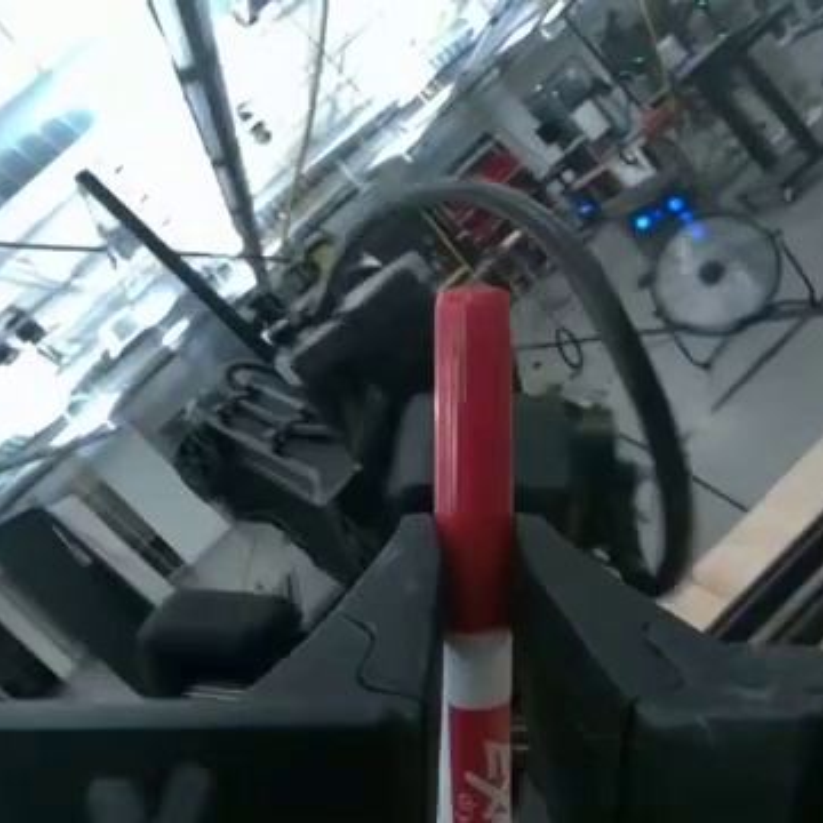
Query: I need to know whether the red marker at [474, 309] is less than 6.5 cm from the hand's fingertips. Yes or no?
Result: yes
